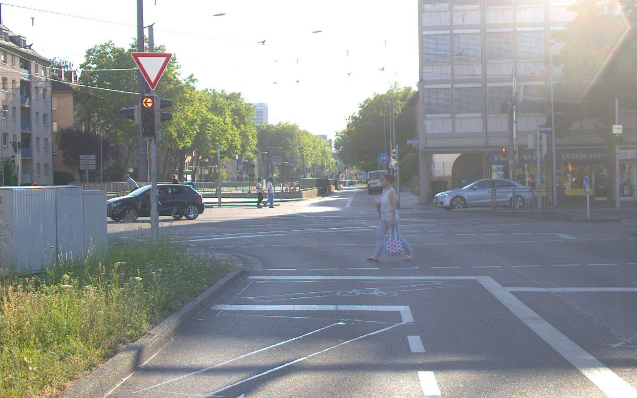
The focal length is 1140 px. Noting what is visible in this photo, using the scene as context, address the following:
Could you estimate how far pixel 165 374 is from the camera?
29.3ft

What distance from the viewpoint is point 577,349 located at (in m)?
10.3

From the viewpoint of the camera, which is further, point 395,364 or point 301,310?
point 301,310

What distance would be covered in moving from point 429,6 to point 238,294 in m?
52.6

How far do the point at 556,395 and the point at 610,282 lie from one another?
900cm

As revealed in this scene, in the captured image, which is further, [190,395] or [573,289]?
[573,289]

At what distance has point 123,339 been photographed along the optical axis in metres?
9.90

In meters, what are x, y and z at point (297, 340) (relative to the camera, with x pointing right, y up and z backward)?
(-0.18, -1.38, -10.89)

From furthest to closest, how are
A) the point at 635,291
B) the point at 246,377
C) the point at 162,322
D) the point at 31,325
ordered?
the point at 635,291 → the point at 162,322 → the point at 31,325 → the point at 246,377

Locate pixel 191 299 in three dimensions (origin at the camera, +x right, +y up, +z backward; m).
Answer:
(-1.39, -1.15, -12.63)

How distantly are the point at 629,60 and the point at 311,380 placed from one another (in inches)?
2013

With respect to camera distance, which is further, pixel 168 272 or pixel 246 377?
pixel 168 272

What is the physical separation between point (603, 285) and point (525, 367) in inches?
289

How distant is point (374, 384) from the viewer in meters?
8.55

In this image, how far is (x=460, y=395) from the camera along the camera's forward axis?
809cm

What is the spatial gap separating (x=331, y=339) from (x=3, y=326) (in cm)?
333

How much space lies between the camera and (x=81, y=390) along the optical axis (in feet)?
25.3

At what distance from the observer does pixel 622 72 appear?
60992 millimetres

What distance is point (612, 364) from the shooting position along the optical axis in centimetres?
951

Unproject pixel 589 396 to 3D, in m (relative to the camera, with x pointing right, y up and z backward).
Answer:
(1.95, -1.43, -8.12)

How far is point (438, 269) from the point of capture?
62.6 feet

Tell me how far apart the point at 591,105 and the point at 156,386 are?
184ft

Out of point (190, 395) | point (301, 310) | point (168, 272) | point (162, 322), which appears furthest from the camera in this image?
point (168, 272)
